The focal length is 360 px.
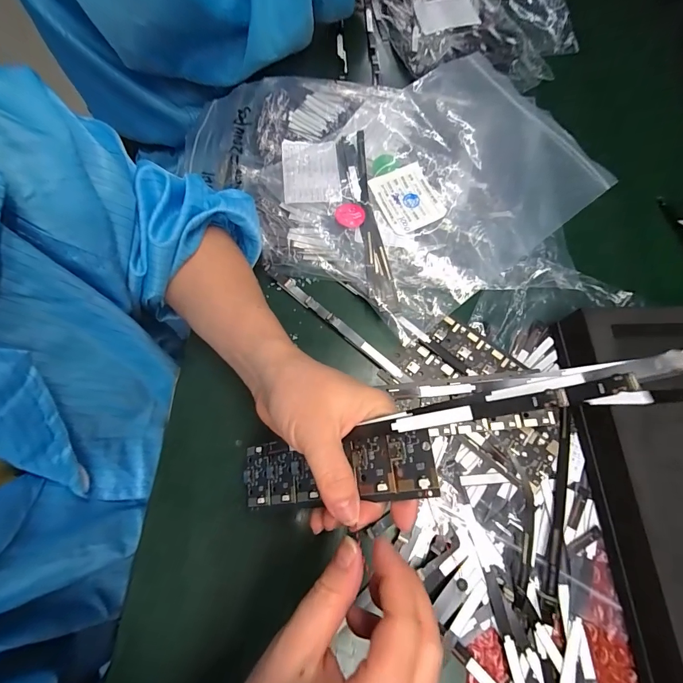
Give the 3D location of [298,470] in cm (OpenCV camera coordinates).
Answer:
(-2.5, 7.5, 20.7)

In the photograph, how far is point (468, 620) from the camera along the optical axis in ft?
0.696

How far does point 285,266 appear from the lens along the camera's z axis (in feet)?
0.967

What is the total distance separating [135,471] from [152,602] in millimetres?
84

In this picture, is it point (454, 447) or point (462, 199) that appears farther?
point (462, 199)

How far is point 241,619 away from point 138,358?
177 mm

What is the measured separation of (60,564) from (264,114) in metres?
0.367

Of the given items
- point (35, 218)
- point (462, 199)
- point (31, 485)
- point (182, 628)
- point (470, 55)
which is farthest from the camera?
point (470, 55)

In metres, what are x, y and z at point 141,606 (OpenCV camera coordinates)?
(-0.122, 0.162, 0.218)

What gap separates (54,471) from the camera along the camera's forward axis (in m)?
0.193

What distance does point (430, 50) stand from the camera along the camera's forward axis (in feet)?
1.291

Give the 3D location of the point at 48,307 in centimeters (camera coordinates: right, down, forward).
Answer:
(-15.1, -1.7, 18.4)

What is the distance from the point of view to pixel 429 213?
0.998 feet

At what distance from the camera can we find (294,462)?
210 millimetres

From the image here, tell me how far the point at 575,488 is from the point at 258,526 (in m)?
0.216

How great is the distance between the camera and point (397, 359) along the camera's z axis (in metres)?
0.275

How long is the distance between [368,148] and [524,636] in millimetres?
378

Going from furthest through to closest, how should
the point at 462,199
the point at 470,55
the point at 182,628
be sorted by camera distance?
the point at 470,55, the point at 462,199, the point at 182,628

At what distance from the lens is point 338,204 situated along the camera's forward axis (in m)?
0.305

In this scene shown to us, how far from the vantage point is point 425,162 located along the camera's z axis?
318mm

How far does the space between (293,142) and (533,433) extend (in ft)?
1.039

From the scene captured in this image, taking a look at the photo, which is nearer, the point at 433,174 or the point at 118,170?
the point at 118,170

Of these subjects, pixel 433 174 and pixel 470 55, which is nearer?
pixel 433 174
